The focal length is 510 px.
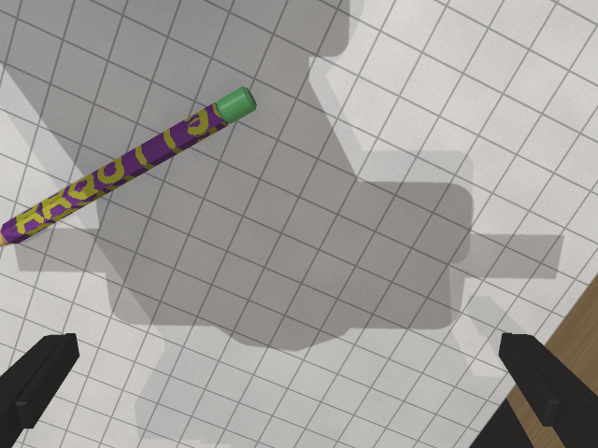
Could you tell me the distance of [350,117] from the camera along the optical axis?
16.1 cm

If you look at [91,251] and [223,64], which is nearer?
[223,64]

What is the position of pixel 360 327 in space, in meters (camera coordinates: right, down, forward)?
(0.023, 0.038, 0.187)

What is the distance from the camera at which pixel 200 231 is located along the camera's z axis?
6.89 inches

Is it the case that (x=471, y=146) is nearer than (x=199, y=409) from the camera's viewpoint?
Yes

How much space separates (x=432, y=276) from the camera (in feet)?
0.59

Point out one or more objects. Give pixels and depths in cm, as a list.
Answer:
- pencil (129, 166): 16.0 cm

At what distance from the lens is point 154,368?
0.19 m

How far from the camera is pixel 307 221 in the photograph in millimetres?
173

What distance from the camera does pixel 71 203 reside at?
0.539ft

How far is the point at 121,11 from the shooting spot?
5.98 inches

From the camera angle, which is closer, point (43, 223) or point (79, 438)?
point (43, 223)

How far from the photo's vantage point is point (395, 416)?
0.20 m

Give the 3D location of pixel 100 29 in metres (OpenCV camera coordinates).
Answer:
(-0.060, -0.059, 0.154)

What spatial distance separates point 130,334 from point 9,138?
80mm

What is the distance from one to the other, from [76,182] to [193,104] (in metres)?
0.05

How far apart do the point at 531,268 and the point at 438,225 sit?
0.04m

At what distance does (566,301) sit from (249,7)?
0.484ft
